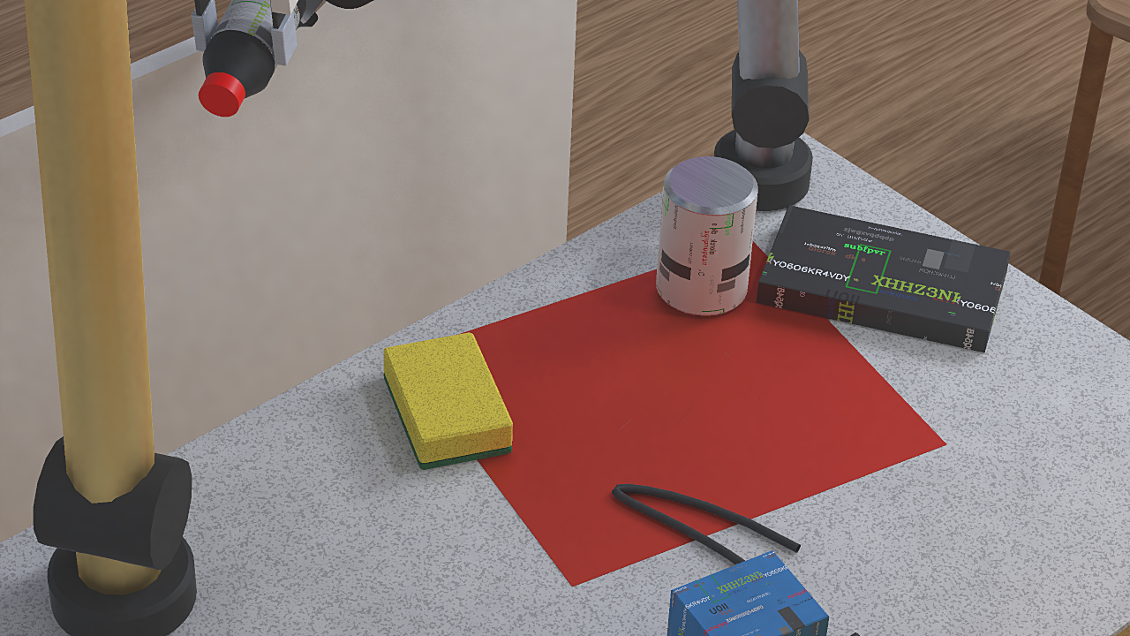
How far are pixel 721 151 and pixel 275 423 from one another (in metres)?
0.471

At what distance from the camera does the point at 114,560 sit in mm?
1712

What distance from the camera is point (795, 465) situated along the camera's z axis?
190.5cm

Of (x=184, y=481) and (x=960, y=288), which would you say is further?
(x=960, y=288)

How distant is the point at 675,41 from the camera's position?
11.843ft

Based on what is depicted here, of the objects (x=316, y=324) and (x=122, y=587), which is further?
(x=316, y=324)

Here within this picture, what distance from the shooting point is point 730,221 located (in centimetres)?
197.0

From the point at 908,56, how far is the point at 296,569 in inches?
78.52

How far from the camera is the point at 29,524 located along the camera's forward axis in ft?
7.459

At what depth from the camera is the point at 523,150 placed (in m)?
2.488

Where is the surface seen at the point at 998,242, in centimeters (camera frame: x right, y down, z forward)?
(56.0, -9.7, 328.3)

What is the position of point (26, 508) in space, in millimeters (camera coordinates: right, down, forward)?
(-479, 169, 2260)

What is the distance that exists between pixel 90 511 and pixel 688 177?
566mm

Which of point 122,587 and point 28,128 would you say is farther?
point 28,128

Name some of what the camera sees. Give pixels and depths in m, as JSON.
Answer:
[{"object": "can", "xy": [706, 236], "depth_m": 1.976}, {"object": "sponge", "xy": [448, 401], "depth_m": 1.900}]

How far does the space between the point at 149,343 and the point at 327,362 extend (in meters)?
0.235

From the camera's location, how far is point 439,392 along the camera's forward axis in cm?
190.7

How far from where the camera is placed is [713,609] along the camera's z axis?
1.634 meters
